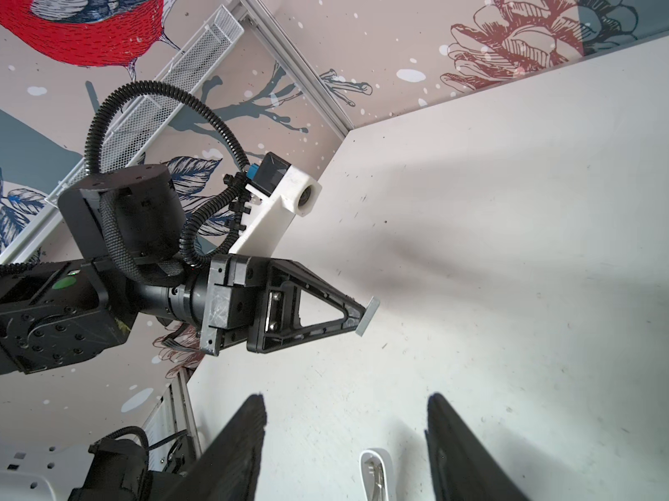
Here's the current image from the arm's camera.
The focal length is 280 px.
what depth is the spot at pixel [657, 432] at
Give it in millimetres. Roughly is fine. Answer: 164 mm
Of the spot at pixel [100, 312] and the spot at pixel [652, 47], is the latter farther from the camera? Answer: yes
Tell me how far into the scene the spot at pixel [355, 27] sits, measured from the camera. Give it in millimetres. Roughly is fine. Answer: 558 mm
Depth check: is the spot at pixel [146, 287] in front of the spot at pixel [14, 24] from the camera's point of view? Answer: yes
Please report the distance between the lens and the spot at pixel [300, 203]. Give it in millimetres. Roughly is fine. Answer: 238 mm
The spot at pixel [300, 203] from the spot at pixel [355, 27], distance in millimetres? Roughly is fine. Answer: 504 mm
